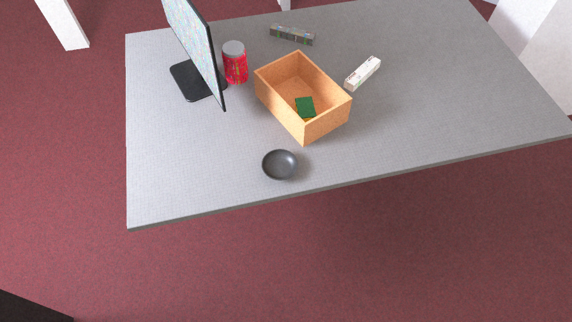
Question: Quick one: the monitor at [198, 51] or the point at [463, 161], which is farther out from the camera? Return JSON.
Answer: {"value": "point at [463, 161]"}

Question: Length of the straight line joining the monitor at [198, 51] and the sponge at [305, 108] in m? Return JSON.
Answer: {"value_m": 0.41}

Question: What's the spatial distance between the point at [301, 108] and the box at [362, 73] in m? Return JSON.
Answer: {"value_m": 0.29}

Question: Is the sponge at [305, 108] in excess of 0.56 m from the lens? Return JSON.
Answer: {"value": true}

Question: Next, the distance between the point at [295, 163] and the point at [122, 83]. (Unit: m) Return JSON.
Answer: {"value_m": 1.94}

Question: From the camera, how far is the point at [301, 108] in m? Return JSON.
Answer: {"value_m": 1.31}

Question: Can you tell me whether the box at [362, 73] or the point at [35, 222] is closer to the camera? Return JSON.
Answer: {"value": "box at [362, 73]"}

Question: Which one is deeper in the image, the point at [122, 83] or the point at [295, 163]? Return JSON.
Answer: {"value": "point at [122, 83]"}

